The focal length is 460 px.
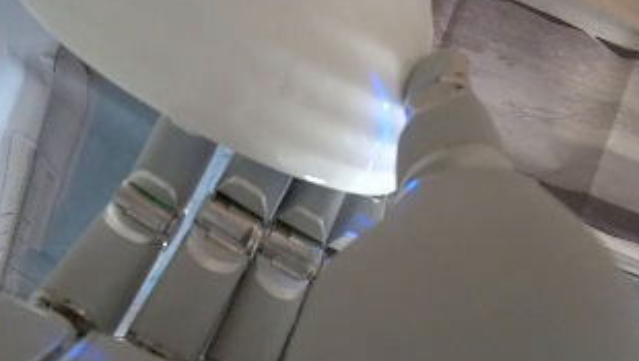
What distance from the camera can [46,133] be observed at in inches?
22.13

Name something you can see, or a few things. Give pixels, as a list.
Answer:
- bowl [229,19]

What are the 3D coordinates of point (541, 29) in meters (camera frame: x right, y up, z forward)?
(0.265, 0.162, 0.603)

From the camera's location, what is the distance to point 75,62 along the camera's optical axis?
54.6cm

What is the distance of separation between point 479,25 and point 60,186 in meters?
0.54

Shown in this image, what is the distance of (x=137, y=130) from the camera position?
1.681 ft

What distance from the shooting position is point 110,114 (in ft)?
1.73

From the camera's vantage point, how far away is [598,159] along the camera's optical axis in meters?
0.61

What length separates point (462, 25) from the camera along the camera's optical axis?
600mm

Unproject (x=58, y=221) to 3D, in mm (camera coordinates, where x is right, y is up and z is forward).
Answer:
(-327, -48, 551)

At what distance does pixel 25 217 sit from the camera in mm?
569

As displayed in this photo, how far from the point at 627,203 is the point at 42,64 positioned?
2.421 feet

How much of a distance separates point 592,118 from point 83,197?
2.096 ft

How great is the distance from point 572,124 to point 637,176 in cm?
10.5

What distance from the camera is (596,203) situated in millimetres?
604
